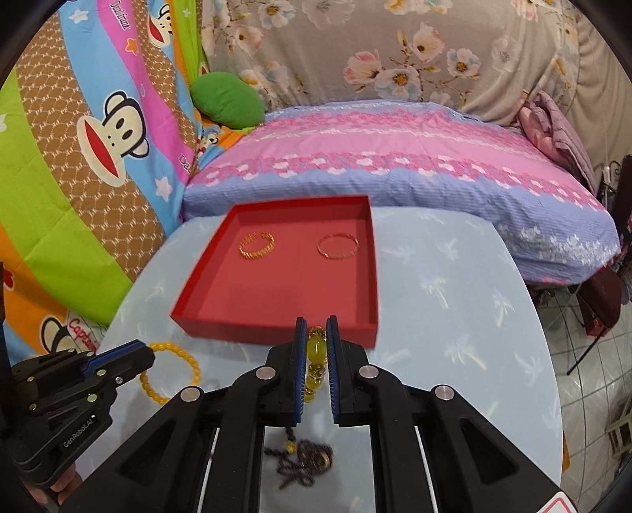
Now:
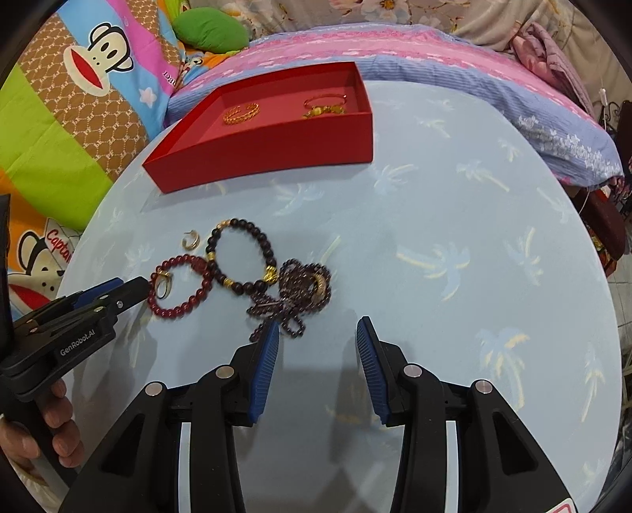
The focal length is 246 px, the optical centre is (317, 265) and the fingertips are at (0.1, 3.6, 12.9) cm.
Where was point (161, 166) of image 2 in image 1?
[188, 322]
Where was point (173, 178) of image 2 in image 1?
[198, 327]
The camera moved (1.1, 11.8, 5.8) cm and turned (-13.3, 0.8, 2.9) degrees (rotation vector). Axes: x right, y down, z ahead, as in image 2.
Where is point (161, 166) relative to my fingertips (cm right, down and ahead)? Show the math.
In image 1: (188, 322)
Lens distortion: too large to triangulate
Depth ≈ 20.2 cm
Right of the camera ≈ -16.2 cm
Down from the camera ≈ -10.3 cm
From the fingertips = (right, down, depth) − fingertips = (-16.2, -10.3, 20.2) − (0.1, 3.6, 12.9) = (-16.3, -13.9, 7.3) cm
Between the fingers? no
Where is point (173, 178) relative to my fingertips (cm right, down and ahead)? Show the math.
In image 1: (198, 327)
Lens distortion: too large to triangulate
Depth ≈ 21.9 cm
Right of the camera ≈ -15.4 cm
Down from the camera ≈ -9.4 cm
From the fingertips = (right, down, depth) − fingertips = (-15.4, -9.4, 21.9) − (0.1, 3.6, 12.9) = (-15.5, -13.0, 9.0) cm
Between the fingers? no
